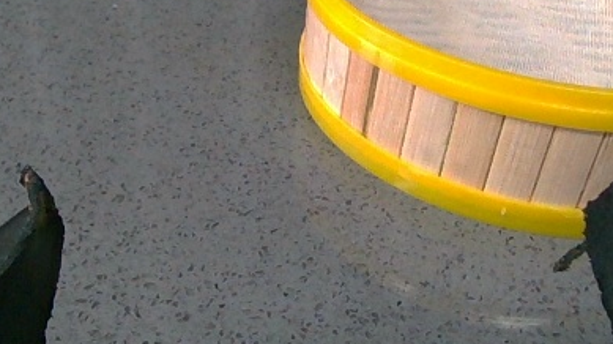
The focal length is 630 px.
tool tip to the basket seen at x=506, y=147 along axis: 11.3cm
L/R of the basket seen at x=506, y=147 w.r.t. gripper: right
